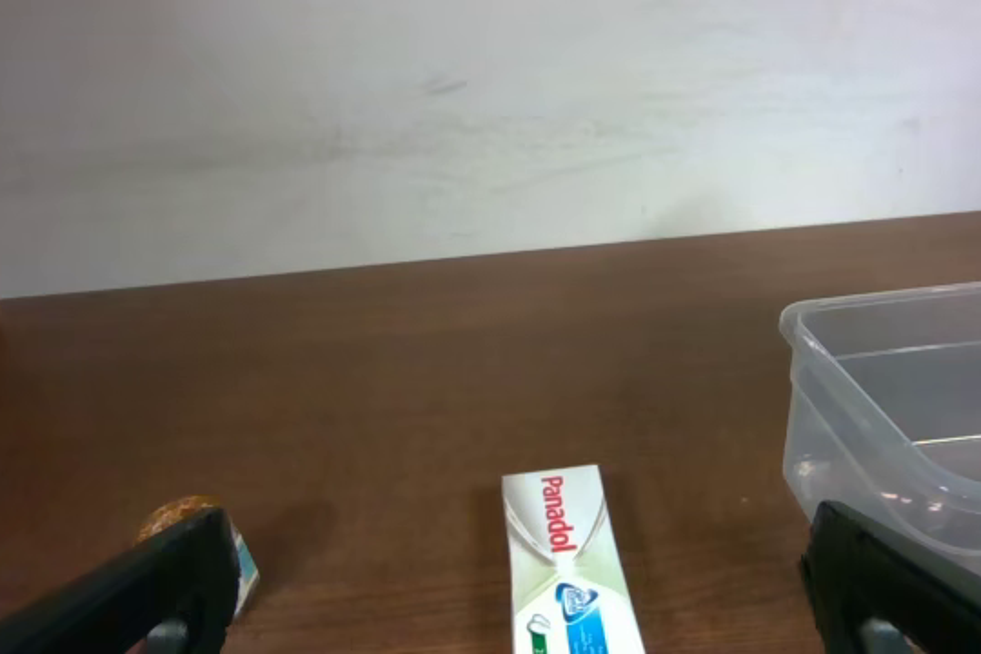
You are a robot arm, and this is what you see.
[INFO] alignment offset from the gripper's centerline to the box at (571,596): Right: 1.9cm, down: 13.1cm
[INFO] fingers to the box at (571,596) forward along the gripper's axis: 9.6cm
